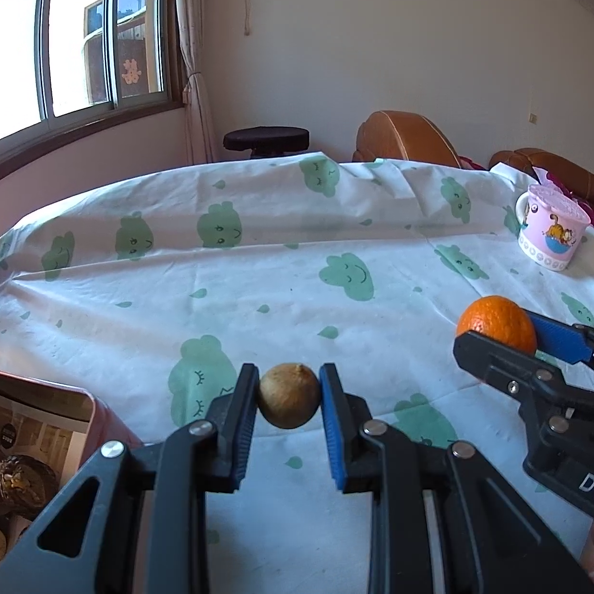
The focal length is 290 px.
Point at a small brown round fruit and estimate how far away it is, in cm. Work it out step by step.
Position in the image: (288, 395)
Opposite edges: (289, 362), (289, 429)
Span in the image = 429 - 362 = 67 px
Actual span ≈ 2.5 cm
Distance from the camera = focal length × actual span / span in the image = 290 × 2.5 / 67 = 10.8 cm
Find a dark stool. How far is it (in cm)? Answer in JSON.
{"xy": [267, 139], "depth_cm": 165.2}
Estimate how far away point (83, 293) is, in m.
0.215
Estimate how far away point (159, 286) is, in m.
0.227
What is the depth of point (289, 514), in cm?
10.6
